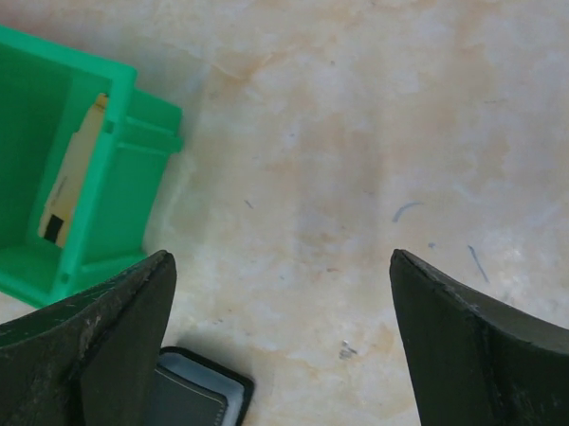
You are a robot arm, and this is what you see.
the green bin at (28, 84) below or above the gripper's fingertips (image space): above
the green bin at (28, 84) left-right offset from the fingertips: left: 18.3 cm
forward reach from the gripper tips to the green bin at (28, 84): 16.9 cm
